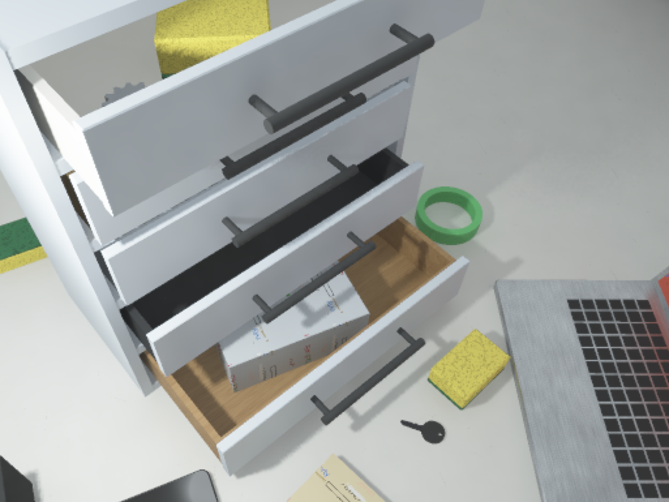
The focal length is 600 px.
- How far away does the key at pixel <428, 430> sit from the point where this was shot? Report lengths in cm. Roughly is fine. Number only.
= 71
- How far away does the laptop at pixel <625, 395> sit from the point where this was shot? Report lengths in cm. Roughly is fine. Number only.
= 75
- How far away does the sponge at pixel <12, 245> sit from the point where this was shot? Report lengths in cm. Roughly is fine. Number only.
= 82
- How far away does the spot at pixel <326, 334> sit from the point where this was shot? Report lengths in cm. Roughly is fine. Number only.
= 71
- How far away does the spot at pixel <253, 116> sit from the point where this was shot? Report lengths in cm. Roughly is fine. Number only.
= 44
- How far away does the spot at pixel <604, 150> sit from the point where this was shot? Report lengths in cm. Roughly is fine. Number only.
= 104
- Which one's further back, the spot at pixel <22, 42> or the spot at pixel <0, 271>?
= spot at pixel <0, 271>
